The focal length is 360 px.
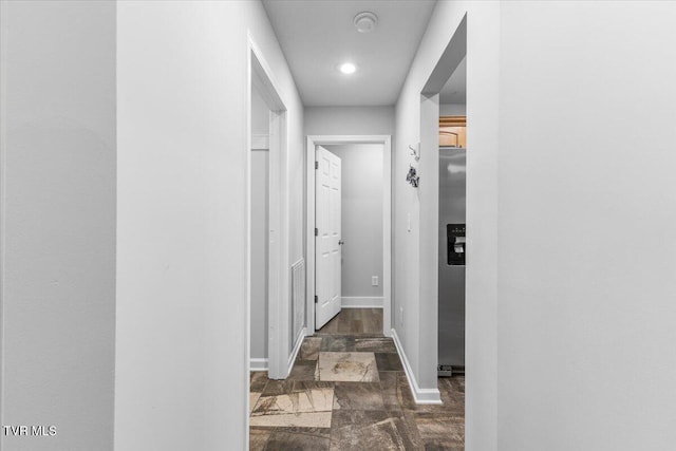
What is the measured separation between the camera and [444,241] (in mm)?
2977

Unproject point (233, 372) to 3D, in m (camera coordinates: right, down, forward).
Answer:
(-0.45, 0.64, 1.57)

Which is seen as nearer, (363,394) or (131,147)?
(131,147)

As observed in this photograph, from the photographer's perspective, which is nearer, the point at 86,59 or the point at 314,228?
the point at 86,59

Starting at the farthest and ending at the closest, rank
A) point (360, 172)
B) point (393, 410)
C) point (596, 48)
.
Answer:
point (360, 172) → point (393, 410) → point (596, 48)

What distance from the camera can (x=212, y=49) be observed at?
132 cm

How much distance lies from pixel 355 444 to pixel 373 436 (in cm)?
13

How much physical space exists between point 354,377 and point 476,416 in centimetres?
164

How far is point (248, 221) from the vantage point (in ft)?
5.76

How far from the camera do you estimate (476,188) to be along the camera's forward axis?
144 cm

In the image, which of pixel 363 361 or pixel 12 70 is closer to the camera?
pixel 12 70

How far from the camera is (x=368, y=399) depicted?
2562 millimetres

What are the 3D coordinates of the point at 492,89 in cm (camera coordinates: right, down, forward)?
(55, -48, 128)

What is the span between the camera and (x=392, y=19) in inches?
90.0

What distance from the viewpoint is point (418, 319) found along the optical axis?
2564 mm

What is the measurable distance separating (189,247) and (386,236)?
3032mm

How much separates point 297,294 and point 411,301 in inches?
44.9

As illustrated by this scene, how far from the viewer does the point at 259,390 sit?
8.97ft

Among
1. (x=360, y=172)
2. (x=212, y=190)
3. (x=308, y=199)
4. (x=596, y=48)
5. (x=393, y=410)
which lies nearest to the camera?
(x=596, y=48)

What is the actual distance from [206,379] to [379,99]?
10.7 ft

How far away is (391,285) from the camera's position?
4035 mm

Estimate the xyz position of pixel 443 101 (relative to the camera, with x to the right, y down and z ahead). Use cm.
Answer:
(115, -135, 394)

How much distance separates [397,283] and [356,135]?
5.50 ft
